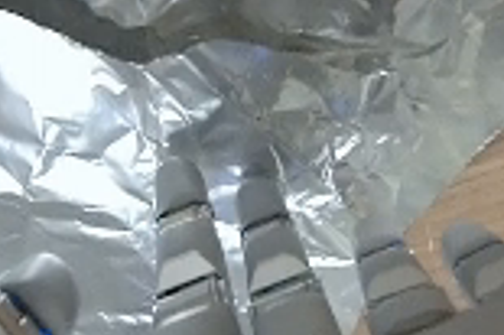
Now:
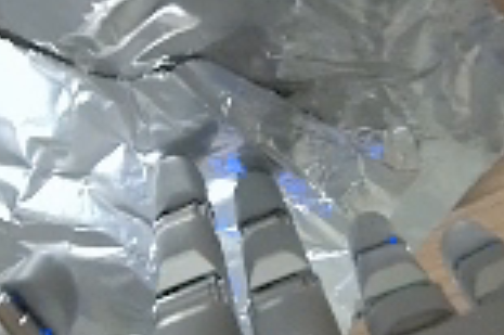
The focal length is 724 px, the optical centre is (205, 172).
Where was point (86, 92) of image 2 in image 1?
[100, 75]
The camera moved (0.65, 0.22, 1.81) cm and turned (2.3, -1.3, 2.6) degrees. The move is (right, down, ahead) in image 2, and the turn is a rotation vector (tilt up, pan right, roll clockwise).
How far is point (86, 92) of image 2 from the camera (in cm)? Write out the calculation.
Same point in image 1: (100, 75)
Lens distortion: small, but non-square pixels can throw off triangulation
Depth by eye ≈ 16.9 cm
